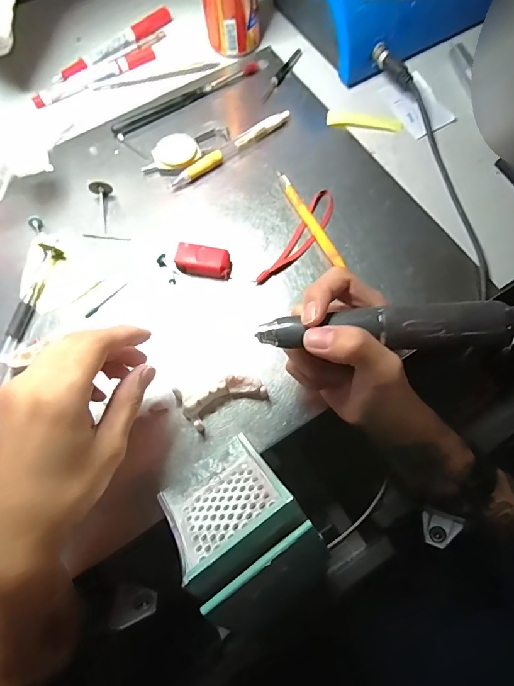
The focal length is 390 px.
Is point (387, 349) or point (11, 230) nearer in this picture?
point (387, 349)

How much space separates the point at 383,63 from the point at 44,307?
0.402 metres

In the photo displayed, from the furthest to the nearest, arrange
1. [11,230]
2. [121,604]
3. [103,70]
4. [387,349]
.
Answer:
[103,70]
[11,230]
[121,604]
[387,349]

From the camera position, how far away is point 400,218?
36.2cm

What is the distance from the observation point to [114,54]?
454mm

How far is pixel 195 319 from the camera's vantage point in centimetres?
32.8

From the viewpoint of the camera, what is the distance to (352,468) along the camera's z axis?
386 mm

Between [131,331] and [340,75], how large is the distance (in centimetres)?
36.7

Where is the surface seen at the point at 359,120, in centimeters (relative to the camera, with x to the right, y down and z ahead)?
(10.5, -22.5, 41.2)

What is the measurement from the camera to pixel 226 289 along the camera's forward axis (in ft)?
1.105

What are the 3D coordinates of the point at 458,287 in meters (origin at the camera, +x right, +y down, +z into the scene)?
(0.173, -0.046, 0.332)

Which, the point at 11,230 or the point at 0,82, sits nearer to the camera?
the point at 11,230

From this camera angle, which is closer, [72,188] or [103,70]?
[72,188]

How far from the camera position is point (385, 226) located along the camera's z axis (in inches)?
14.10

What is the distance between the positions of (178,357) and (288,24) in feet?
1.357

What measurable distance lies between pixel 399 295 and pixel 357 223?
79 millimetres

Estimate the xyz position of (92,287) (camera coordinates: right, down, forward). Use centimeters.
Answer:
(-13.8, -4.5, 34.2)

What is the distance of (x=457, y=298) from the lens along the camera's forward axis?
1.074 ft

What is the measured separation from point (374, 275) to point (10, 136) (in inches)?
14.68

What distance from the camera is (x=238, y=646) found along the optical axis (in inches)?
13.30

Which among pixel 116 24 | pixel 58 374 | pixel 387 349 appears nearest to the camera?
pixel 58 374

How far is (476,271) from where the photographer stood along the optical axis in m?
0.338

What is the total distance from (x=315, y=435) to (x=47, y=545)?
26.1 centimetres
